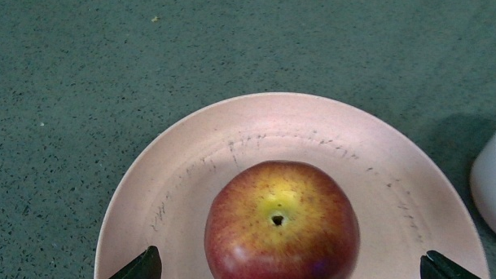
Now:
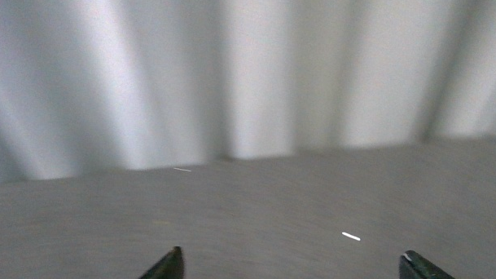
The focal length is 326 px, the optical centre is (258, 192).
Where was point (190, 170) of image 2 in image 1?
out of view
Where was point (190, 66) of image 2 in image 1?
out of view
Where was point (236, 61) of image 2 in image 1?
out of view
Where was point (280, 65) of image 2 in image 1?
out of view
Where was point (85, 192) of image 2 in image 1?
out of view
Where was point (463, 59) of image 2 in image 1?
out of view
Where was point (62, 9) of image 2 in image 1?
out of view
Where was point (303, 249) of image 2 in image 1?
[363, 59]
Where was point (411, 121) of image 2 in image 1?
out of view
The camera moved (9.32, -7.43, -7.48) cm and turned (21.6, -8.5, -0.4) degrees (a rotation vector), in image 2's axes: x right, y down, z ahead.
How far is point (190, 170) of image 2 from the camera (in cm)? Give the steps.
In image 1: out of view, so can't triangulate
Depth ≈ 51.5 cm
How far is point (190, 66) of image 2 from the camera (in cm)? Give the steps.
In image 1: out of view, so can't triangulate
Depth ≈ 42.6 cm
